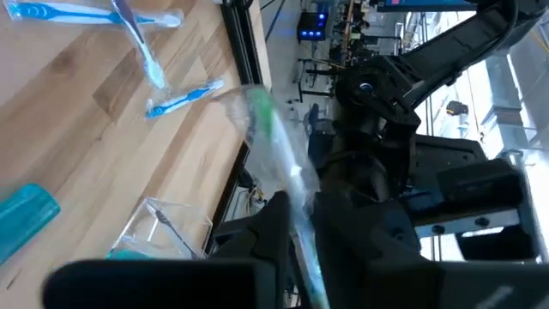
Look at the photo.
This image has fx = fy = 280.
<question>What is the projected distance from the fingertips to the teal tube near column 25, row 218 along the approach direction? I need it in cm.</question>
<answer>8 cm</answer>
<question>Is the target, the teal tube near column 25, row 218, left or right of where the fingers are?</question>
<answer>Left</answer>
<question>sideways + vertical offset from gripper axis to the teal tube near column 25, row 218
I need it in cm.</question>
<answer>Left by 19 cm / down by 6 cm</answer>
